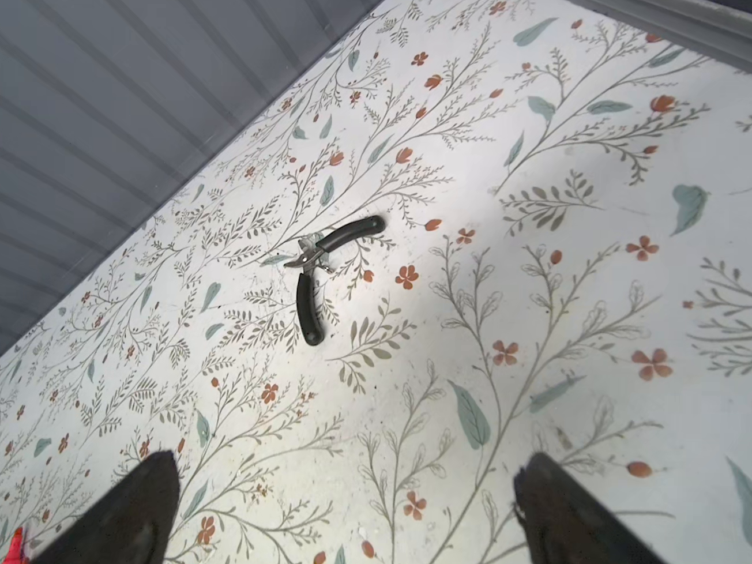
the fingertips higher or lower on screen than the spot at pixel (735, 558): higher
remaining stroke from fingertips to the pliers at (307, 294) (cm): 18.8
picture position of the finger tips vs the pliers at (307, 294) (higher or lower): lower
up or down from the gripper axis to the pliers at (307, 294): down
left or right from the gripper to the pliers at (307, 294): left
